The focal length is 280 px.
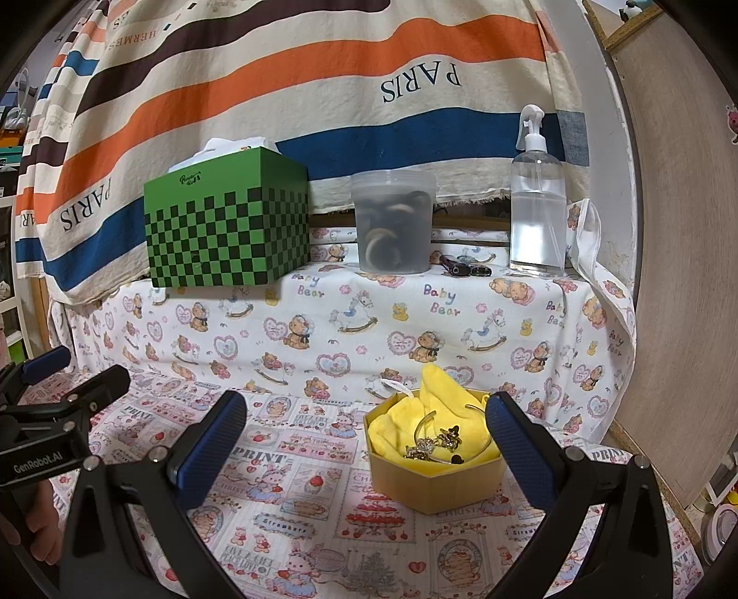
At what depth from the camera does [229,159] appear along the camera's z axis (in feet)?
0.71

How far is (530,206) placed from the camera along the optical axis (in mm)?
270

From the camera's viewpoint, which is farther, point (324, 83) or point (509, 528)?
point (324, 83)

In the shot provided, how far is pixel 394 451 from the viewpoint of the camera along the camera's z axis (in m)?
0.18

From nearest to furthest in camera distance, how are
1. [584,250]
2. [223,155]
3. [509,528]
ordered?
[509,528]
[223,155]
[584,250]

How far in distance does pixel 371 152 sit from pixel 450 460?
35.1 centimetres

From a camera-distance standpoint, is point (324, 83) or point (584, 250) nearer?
point (584, 250)

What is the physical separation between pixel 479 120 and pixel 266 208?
0.27 meters

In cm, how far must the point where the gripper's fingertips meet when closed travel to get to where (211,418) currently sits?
7.3

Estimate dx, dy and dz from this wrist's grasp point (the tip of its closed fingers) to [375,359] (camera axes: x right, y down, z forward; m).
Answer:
(0.007, 0.013, 0.159)

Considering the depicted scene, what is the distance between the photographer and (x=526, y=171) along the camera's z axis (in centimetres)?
25.8

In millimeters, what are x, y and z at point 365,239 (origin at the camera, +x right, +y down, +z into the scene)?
(-2, -73, 283)

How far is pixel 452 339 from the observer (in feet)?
0.87

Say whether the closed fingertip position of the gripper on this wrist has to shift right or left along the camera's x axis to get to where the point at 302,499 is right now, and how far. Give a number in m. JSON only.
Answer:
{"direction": "left", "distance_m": 0.050}

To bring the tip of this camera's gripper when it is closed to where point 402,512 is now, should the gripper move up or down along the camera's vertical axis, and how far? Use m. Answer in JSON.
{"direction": "down", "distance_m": 0.108}

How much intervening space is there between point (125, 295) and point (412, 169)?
17.64 inches

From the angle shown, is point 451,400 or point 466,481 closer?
point 466,481

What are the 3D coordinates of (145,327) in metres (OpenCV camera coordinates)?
(-0.321, 0.024, 0.316)

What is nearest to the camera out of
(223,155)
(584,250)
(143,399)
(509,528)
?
(509,528)

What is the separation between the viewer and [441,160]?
290mm

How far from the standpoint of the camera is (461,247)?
0.35 meters

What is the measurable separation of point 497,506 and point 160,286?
403mm

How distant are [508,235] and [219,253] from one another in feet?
1.17

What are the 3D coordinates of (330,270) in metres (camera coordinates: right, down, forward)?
(-0.039, -0.043, 0.294)

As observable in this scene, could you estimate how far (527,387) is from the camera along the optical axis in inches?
10.90

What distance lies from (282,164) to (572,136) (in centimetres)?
32.2

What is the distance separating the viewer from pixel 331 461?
219 millimetres
